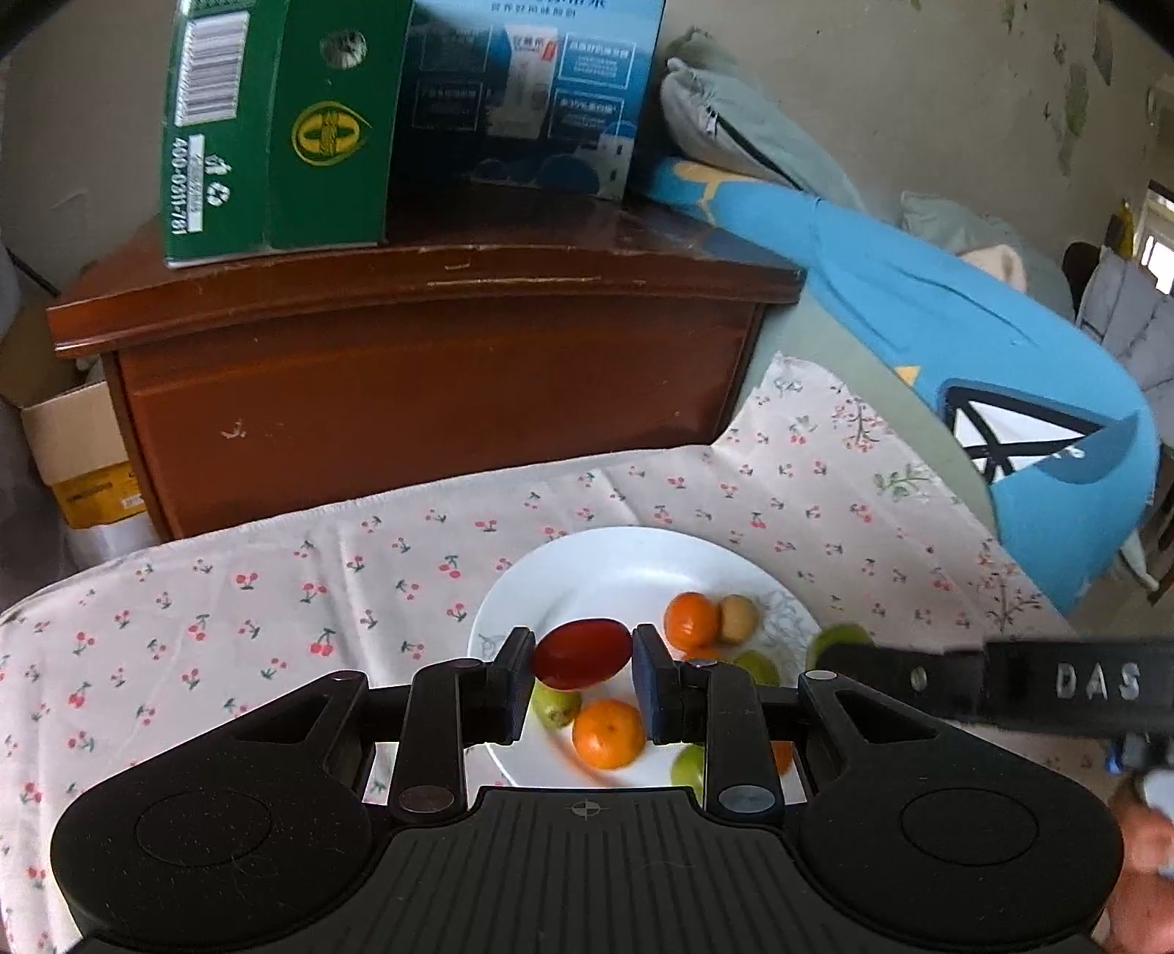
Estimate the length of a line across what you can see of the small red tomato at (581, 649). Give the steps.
Physical size ≈ 1.8 cm
Edge pixels: (574, 620), (590, 685)
Size in pixels = √((590 − 574)² + (685 − 620)²) = 67 px
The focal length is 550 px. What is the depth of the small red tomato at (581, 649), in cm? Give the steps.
Depth = focal length × physical size / size in pixels = 550 × 1.8 / 67 = 14.8 cm
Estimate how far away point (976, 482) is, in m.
0.281
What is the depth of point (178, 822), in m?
0.045
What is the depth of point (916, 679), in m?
0.122
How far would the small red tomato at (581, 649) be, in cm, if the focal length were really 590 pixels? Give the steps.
Depth = focal length × physical size / size in pixels = 590 × 1.8 / 67 = 15.9 cm
